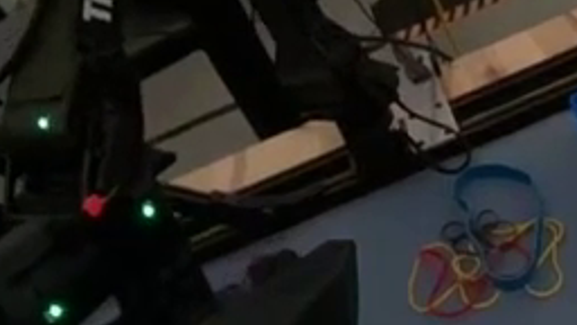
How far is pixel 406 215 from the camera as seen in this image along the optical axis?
0.685 meters

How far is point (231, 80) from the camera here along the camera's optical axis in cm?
134.2

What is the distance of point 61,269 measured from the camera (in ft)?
1.477

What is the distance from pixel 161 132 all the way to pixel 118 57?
250.6 cm

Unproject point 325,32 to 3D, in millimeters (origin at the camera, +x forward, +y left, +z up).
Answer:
(648, -35, 114)

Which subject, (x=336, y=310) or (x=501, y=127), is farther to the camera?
(x=501, y=127)

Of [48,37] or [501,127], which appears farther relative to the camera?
[501,127]

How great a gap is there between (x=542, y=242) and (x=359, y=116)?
0.219 m

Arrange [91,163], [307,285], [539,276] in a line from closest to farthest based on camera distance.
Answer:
[307,285] < [91,163] < [539,276]

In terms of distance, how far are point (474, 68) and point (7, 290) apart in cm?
55.0

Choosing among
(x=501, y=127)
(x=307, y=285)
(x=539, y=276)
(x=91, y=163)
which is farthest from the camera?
(x=501, y=127)

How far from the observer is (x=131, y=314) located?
49.9 centimetres

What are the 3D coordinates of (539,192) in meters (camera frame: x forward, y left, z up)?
(0.619, -0.221, -0.027)

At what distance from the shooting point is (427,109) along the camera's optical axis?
0.765 metres

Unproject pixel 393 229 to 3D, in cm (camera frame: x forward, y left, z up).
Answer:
(68.0, -9.9, -6.2)

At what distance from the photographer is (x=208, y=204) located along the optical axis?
75.1 centimetres

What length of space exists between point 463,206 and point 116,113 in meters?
0.326

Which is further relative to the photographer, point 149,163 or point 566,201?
point 566,201

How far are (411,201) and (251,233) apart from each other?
16.9cm

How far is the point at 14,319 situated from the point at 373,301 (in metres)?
0.291

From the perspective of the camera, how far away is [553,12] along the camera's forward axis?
8.156ft

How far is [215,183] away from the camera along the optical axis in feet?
2.928

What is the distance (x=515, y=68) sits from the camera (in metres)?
0.772
